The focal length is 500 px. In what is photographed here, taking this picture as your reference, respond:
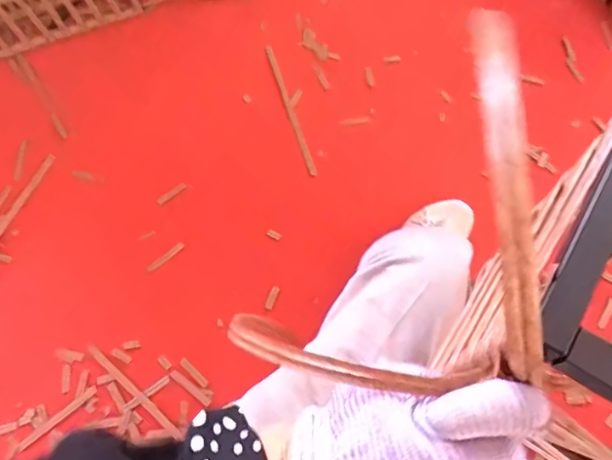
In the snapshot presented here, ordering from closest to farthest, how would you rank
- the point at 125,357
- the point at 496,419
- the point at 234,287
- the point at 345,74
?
1. the point at 496,419
2. the point at 125,357
3. the point at 234,287
4. the point at 345,74

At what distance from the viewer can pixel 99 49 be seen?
1.02m

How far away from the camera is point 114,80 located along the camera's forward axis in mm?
1049

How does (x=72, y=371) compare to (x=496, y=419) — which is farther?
(x=72, y=371)

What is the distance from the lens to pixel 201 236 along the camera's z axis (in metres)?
0.86

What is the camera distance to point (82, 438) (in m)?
0.25

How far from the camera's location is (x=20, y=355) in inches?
32.31

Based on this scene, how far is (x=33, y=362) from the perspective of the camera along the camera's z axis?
2.673ft

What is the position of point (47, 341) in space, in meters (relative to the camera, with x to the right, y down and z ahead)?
(-0.430, 0.185, 0.828)

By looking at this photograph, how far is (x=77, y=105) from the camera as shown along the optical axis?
3.339ft

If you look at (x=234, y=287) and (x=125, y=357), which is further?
(x=234, y=287)

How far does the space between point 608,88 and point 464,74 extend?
26.5cm

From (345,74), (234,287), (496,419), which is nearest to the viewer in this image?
(496,419)

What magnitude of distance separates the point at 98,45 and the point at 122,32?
0.187 ft

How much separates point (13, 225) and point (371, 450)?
86.3 cm

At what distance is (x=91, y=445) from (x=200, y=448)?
0.172ft

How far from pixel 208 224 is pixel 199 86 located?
41.0 centimetres

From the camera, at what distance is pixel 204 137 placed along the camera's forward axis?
3.098 ft

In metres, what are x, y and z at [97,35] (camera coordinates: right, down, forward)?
(-0.424, -0.395, 1.013)

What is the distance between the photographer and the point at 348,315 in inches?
16.52

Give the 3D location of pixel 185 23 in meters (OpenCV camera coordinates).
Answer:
(-0.259, -0.445, 1.072)

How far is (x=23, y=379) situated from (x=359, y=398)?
76.5 centimetres
